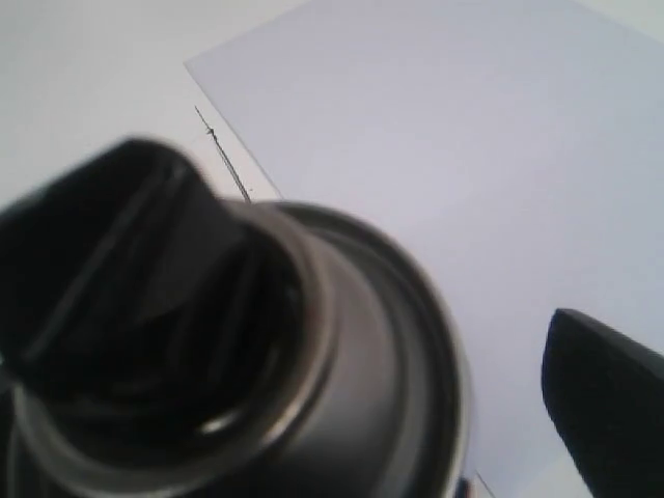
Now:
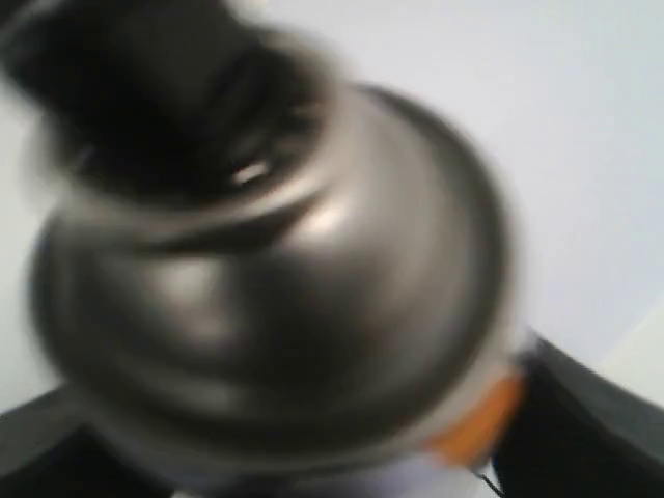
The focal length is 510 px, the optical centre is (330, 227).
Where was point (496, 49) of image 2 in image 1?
[530, 95]
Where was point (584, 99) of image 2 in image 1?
[608, 164]
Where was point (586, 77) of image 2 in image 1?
[614, 142]
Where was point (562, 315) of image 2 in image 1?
hidden
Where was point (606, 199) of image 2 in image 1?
[612, 273]
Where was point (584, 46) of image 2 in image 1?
[617, 109]
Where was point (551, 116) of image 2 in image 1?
[572, 177]
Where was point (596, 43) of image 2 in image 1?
[629, 108]
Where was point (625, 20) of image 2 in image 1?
[662, 89]
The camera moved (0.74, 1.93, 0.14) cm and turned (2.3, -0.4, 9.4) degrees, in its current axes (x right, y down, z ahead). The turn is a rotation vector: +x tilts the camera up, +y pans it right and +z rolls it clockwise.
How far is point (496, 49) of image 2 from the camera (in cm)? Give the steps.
In image 1: (530, 95)
Lens distortion: small
Without the rotation = (530, 95) rotated by (-2.3, 0.4, -9.4) degrees = (510, 85)
Shift in y = 85 - 49 = 36 px
Pixels from centre = 85 - 227 = -142 px
Depth = (focal length * move down - pixels from centre * move ahead) / shift = (510 * 1.93 - (-142) * 0.14) / 36 = (984.3 - (-19.88)) / 36 = 1004.18 / 36 = 27.9 cm
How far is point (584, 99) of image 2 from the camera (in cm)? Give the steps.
In image 1: (608, 164)
Lens distortion: small
Without the rotation = (608, 164) rotated by (-2.3, 0.4, -9.4) degrees = (599, 140)
Shift in y = 140 - 99 = 41 px
Pixels from centre = 140 - 227 = -87 px
Depth = (focal length * move down - pixels from centre * move ahead) / shift = (510 * 1.93 - (-87) * 0.14) / 41 = (984.3 - (-12.18)) / 41 = 996.48 / 41 = 24.3 cm
